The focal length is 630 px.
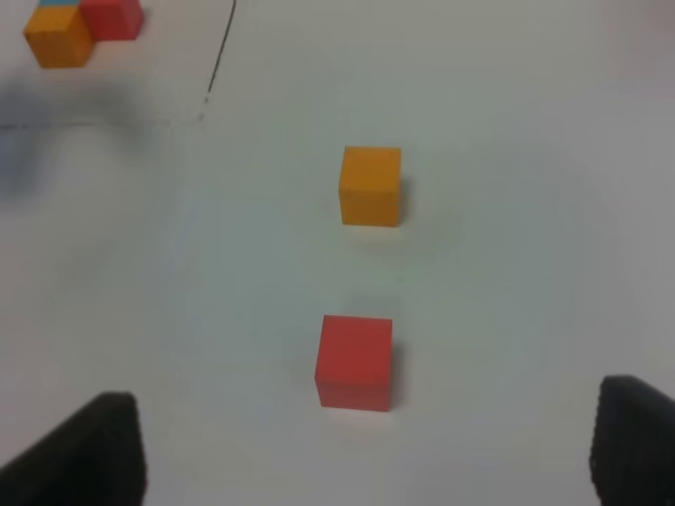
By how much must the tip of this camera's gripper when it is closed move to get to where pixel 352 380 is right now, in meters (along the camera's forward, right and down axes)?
(0.227, 0.005, 0.036)

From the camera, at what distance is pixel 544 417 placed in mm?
370

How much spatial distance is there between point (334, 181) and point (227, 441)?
214 mm

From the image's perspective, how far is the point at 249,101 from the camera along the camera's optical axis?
21.93 inches

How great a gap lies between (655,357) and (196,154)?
36.5 cm

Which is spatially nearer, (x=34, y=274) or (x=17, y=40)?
(x=34, y=274)

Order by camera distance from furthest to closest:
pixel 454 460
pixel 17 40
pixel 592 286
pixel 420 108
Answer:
pixel 17 40 > pixel 420 108 > pixel 592 286 > pixel 454 460

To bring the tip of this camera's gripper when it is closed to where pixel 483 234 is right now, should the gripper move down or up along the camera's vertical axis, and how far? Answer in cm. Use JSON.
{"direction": "up", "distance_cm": 4.7}

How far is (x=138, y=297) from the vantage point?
1.441 ft

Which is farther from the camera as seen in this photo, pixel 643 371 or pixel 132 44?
pixel 132 44

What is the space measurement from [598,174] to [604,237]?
0.200 ft

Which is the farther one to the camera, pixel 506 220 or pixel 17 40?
pixel 17 40

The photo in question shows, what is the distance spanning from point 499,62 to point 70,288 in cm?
40.2

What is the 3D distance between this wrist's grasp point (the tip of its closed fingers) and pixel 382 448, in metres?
0.259

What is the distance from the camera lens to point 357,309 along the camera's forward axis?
1.385ft

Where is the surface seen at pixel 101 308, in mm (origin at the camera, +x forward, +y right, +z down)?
(436, -159, 35)

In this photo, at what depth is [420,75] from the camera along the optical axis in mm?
564

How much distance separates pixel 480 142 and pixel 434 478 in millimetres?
271

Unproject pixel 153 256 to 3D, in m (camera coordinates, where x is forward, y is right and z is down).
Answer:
(0.460, -0.131, 0.000)

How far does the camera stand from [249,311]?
0.426 metres

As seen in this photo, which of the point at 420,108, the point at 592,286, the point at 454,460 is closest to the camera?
the point at 454,460

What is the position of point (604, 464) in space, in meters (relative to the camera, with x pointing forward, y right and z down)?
(0.115, 0.049, 0.037)

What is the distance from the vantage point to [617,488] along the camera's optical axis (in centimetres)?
11.1

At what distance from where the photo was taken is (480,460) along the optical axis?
35.8 cm

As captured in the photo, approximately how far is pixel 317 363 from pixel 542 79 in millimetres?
343

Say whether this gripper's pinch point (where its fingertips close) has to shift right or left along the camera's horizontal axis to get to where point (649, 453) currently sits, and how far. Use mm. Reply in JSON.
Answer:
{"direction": "right", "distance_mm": 44}

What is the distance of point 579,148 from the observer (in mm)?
498
